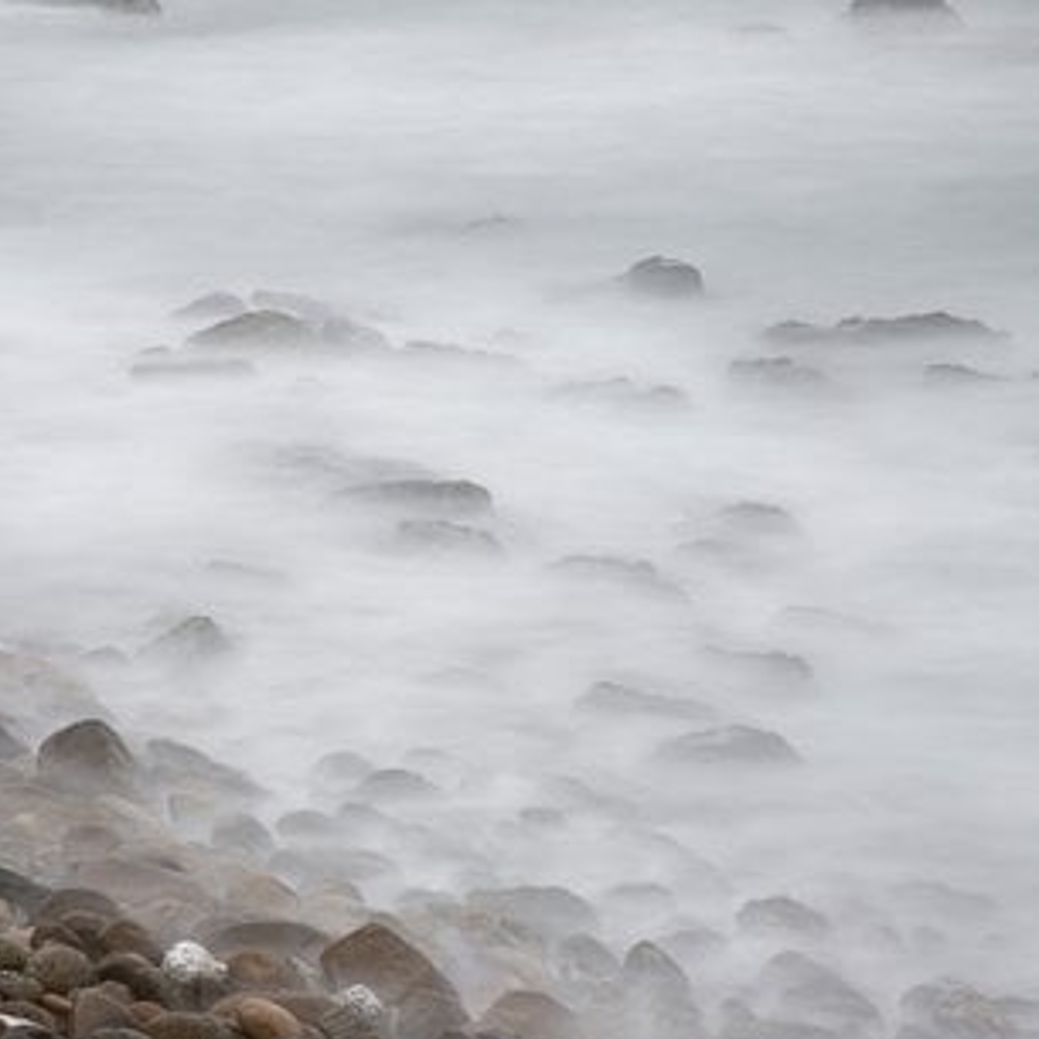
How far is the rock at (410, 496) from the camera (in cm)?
1212.9
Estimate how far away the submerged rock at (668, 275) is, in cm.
1779.8
